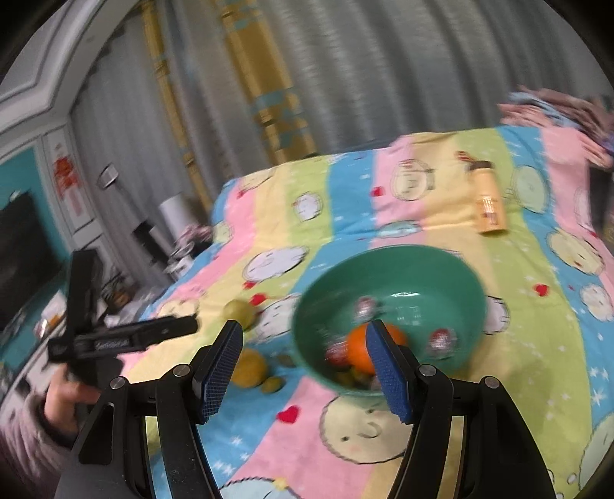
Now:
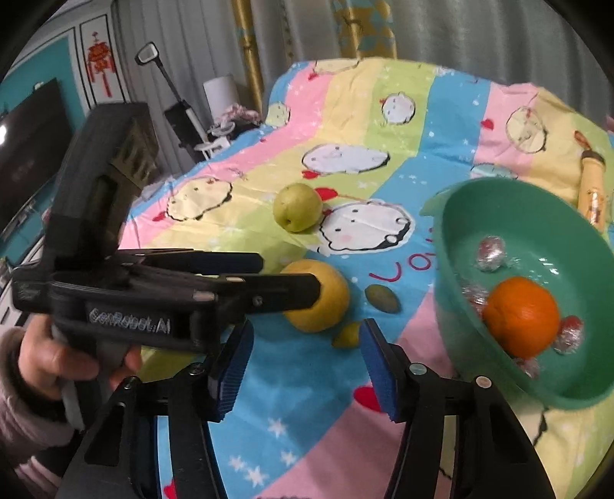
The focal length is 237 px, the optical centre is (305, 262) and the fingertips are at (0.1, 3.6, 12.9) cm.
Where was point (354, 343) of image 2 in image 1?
[273, 389]
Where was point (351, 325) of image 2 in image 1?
[272, 380]
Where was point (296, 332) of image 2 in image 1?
[240, 389]
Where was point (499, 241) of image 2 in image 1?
[367, 299]
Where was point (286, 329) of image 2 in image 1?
[234, 389]
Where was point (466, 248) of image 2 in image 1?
[347, 312]
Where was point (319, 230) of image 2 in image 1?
[253, 327]
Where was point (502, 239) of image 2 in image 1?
[372, 295]
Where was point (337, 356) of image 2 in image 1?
[265, 397]
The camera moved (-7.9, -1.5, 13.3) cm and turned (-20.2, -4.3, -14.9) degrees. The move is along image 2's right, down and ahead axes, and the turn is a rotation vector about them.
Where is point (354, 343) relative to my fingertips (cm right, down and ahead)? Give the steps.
In image 1: (273, 389)
Lens distortion: too large to triangulate
Depth ~ 15.7 cm
Right of the camera ~ 3.5 cm
Down from the camera ~ 5.7 cm
From the fingertips = (right, down, depth) - fingertips = (3.5, 5.7, 15.7) - (0.1, 3.6, 12.9) = (3.4, 2.1, 2.8) cm
Between the fingers? no
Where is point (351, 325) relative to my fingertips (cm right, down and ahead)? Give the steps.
In image 1: (272, 380)
Lens distortion: too large to triangulate
Depth ~ 16.5 cm
Right of the camera ~ 3.4 cm
Down from the camera ~ 4.6 cm
From the fingertips = (right, down, depth) - fingertips = (3.4, 4.6, 16.5) - (0.1, 3.6, 12.9) = (3.3, 1.0, 3.6) cm
Between the fingers? no
